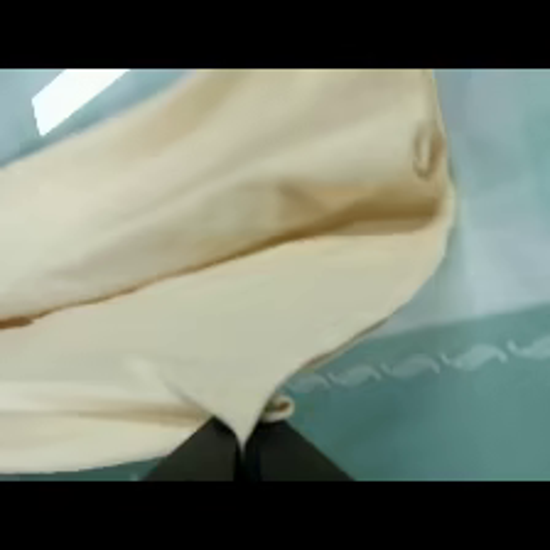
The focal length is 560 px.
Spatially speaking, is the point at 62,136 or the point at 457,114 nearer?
the point at 457,114

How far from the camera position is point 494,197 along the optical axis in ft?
0.900

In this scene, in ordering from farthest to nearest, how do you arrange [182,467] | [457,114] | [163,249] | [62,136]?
1. [62,136]
2. [163,249]
3. [457,114]
4. [182,467]

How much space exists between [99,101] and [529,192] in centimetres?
29.4

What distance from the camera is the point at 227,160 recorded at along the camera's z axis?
0.323m

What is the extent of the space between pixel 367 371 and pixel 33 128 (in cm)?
32.5

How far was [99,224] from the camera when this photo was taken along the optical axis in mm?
359

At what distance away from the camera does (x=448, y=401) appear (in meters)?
0.301

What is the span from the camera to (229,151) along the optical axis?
0.322 m

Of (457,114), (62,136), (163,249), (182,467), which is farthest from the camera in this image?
(62,136)

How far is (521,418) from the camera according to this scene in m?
0.279

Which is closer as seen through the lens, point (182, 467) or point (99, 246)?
point (182, 467)

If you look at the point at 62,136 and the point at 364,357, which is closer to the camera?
the point at 364,357

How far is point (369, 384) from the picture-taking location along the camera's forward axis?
32.8 cm

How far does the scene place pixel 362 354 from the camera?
0.329 m

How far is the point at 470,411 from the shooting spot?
0.294m

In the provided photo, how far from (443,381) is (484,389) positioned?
2.1 cm

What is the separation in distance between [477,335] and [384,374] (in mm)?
57

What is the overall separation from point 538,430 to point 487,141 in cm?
14.3

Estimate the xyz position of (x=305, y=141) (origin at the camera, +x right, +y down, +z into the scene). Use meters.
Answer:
(0.037, -0.090, 0.306)

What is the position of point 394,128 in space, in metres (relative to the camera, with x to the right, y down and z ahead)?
(0.080, -0.092, 0.291)

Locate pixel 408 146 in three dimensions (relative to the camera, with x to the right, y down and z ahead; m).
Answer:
(0.088, -0.083, 0.290)
